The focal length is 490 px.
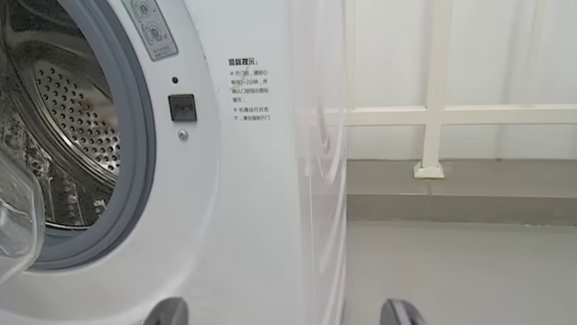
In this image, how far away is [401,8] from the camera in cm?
116.8

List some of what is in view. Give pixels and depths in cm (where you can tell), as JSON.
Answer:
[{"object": "grey rubber ring", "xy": [134, 124]}, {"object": "perforated steel drum", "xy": [30, 95], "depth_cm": 75.1}]

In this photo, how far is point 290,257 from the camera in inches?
16.13

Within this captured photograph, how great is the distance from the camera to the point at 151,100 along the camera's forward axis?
40.6 centimetres

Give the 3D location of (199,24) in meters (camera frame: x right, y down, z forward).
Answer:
(-0.064, -0.096, 0.357)

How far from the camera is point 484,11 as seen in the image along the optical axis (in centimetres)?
116.1

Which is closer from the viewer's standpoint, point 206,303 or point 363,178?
point 206,303

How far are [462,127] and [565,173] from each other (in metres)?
0.27

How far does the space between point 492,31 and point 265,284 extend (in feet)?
3.20

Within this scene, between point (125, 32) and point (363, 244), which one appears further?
point (363, 244)

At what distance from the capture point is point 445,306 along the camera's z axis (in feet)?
2.79

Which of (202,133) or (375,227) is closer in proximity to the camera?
(202,133)

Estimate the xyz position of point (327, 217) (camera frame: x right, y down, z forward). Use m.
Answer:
(0.042, 0.062, 0.554)

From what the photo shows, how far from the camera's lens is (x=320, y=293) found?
0.52m

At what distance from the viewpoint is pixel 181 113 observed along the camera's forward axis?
0.40 meters

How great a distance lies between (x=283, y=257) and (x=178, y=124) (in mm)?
141

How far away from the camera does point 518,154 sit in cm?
130.2

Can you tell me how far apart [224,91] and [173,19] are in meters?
0.07
